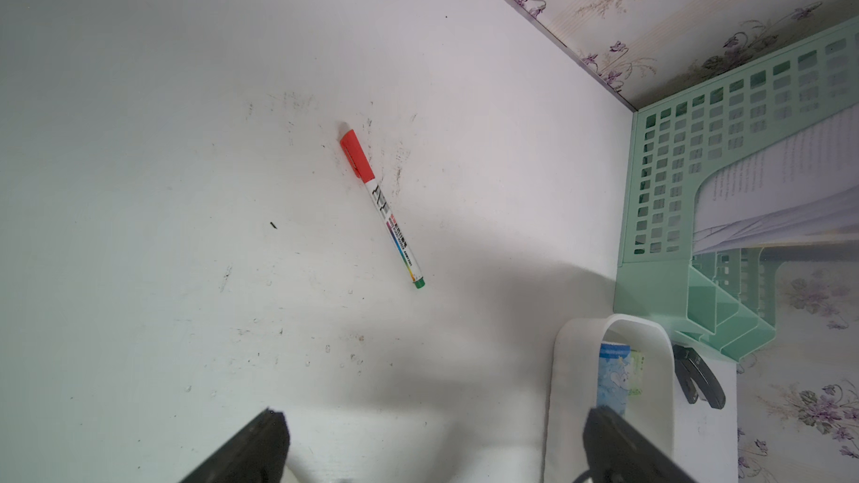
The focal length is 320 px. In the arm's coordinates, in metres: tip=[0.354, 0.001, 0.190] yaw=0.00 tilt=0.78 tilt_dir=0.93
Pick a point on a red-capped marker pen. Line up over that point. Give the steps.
Red-capped marker pen: at (381, 206)
Spot straight below the gripper: (319, 340)
Gap right in the image ≈ 0.045 m
Gap up in the image ≈ 0.104 m
Image right, in the arm's axes = (cos(yaw), sin(yaw)) = (cos(0.00), sin(0.00)) = (1.000, 0.000)
Image up, in the arm's axes = (-sin(yaw), cos(yaw)) = (0.000, 1.000)
Move = gap right × image right + gap up × image up = 0.045 × (1.000, 0.000) + 0.104 × (0.000, 1.000) = (0.045, 0.104) m
Target = tip + move = (0.354, 0.001) + (0.045, 0.104) = (0.399, 0.105) m
Length of the move = √(0.045² + 0.104²) = 0.113 m
Already lined up (within 0.02 m)? 0.113 ≥ 0.02, so no
